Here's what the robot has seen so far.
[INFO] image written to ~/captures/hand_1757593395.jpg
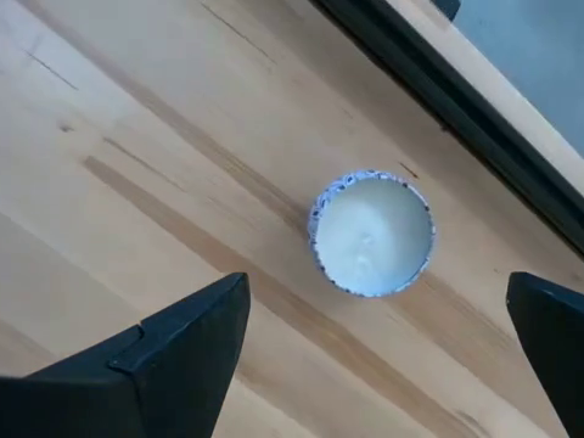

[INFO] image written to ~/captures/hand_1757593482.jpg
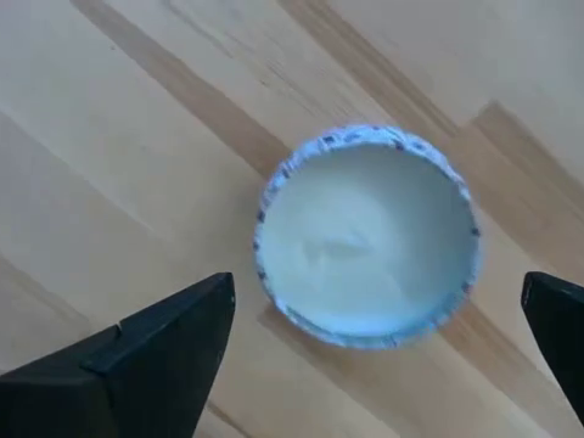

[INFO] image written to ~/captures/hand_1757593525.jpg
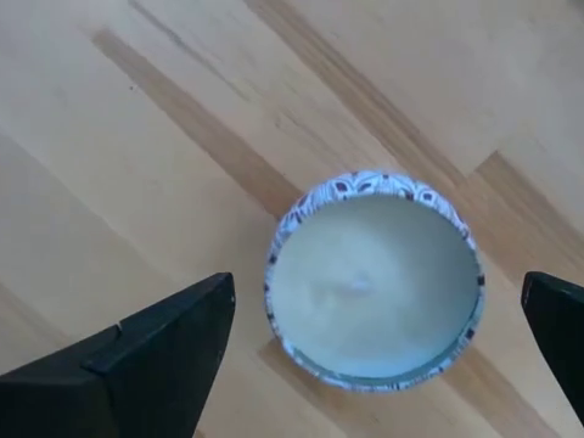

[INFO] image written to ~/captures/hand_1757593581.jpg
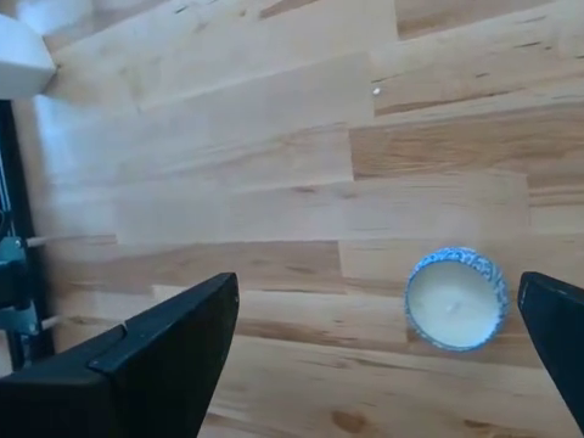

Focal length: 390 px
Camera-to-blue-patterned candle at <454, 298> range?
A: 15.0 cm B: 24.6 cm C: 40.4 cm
B
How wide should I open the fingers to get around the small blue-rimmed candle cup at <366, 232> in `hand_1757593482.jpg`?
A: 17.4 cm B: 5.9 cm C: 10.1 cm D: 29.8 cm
B
